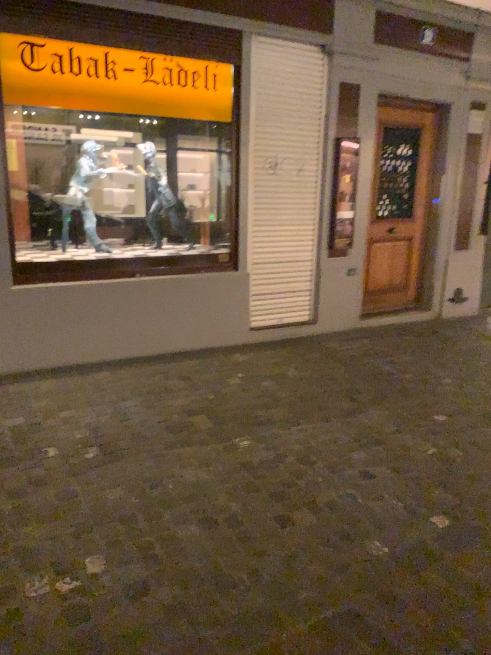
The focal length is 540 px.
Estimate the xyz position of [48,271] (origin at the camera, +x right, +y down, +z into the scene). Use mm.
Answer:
(-1475, -369, 4098)

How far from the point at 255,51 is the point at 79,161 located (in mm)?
1706

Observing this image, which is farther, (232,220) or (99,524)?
(232,220)

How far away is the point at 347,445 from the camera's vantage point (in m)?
3.16

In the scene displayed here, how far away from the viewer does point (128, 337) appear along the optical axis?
4402mm

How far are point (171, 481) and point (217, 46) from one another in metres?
3.41

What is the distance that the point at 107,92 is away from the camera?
13.2ft

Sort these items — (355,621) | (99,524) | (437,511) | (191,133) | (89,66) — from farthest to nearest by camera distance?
(191,133) > (89,66) > (437,511) > (99,524) > (355,621)

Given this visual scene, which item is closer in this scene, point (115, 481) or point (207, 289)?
point (115, 481)

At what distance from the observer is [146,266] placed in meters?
4.48

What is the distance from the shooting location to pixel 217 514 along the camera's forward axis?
96.5 inches

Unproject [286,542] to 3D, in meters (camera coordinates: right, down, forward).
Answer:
(0.18, 0.94, 2.29)

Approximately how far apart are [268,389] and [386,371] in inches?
43.0

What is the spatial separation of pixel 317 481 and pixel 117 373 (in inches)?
75.1

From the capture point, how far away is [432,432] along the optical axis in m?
3.37

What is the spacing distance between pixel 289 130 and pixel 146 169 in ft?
4.36

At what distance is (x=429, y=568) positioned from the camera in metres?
2.16

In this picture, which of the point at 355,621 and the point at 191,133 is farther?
the point at 191,133

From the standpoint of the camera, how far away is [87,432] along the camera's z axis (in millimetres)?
3145

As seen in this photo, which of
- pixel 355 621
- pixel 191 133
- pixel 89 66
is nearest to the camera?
pixel 355 621

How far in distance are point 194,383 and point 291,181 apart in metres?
2.17

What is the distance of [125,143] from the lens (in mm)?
4473

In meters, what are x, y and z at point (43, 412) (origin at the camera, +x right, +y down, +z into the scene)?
(-1.24, 0.57, 3.37)
